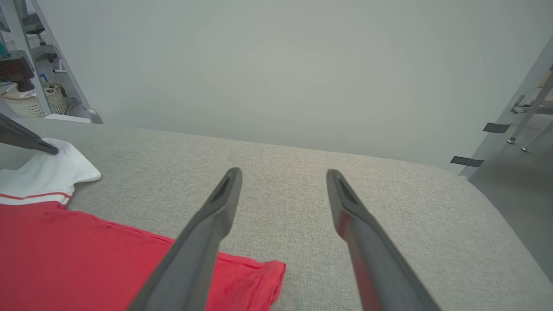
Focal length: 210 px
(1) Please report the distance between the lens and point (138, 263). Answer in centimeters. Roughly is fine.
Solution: Roughly 20 centimeters
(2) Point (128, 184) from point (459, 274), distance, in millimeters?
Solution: Roughly 406 millimeters
